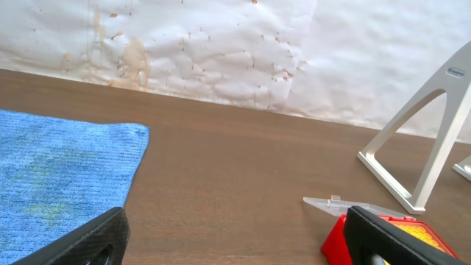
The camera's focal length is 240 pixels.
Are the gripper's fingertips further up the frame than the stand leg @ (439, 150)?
No.
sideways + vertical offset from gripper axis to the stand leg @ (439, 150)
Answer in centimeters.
31.2 centimeters to the right, 11.6 centimeters down.
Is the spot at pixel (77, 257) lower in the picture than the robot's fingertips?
Yes.
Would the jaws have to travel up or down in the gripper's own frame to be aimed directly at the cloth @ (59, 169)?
Down.
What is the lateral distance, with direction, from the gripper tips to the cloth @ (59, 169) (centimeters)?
23.7 centimeters to the left.
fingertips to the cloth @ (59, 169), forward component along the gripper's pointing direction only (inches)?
6.8 inches.
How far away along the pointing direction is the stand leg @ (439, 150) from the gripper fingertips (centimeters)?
27.1 centimeters.
